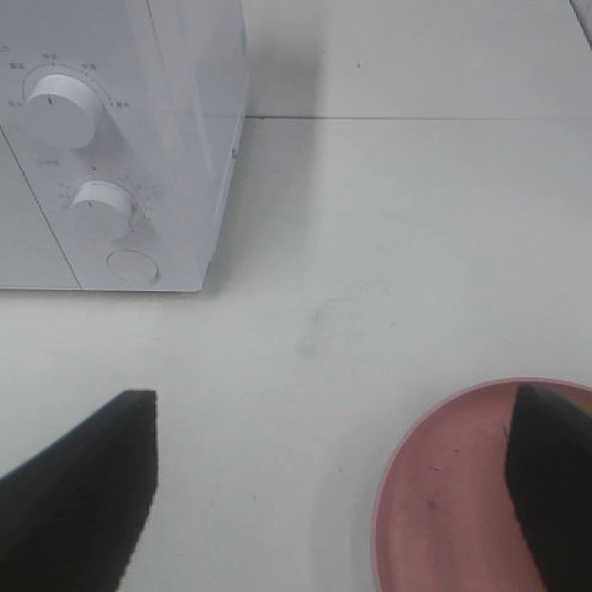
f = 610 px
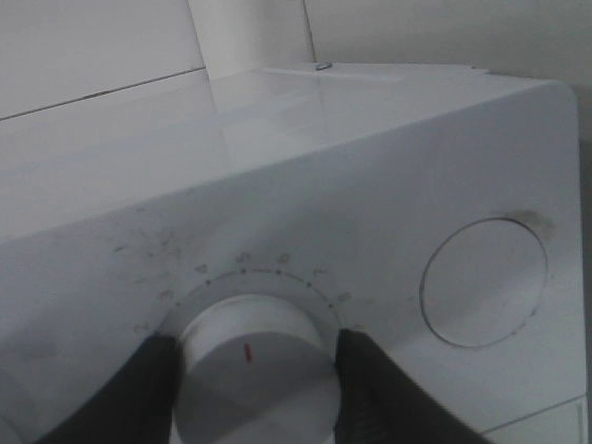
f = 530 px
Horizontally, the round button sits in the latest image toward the right.
